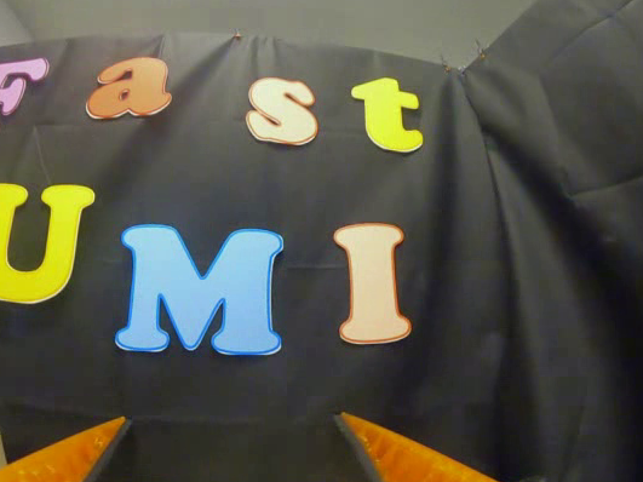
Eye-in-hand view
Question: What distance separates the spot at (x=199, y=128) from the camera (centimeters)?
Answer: about 89.3 centimeters

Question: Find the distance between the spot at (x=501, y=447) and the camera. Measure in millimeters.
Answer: about 695 millimeters

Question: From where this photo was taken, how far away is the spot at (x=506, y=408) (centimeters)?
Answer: about 72.8 centimeters

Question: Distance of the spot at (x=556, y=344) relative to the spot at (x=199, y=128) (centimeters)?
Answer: about 100.6 centimeters

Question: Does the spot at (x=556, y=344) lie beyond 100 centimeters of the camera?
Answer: no

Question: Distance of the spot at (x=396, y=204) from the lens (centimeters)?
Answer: about 95.8 centimeters

